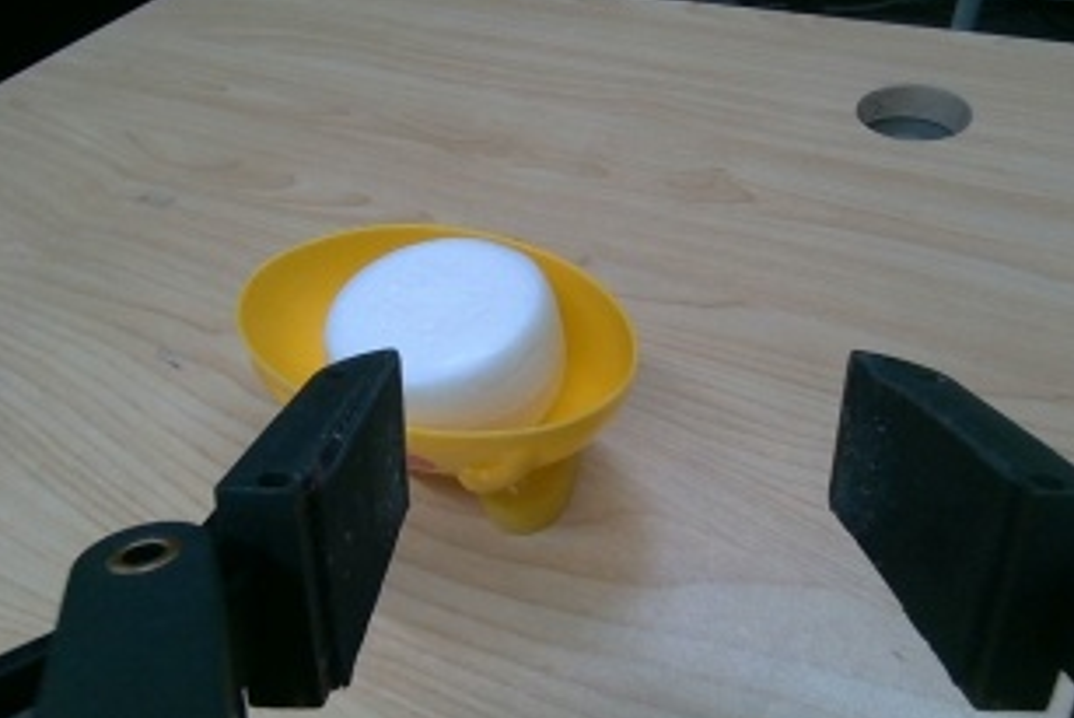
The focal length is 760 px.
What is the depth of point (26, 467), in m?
0.272
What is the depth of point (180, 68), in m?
0.483
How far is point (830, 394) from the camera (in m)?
0.249
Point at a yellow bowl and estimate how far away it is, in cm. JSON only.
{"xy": [516, 464], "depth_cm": 19.4}
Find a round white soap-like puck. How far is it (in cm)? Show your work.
Pixel: (449, 299)
Endpoints: (327, 334), (561, 334)
Apparent size = 561 - 327 = 234 px
Actual size: about 6.3 cm
Distance = focal length * actual size / apparent size = 760 * 6.3 / 234 = 20.5 cm
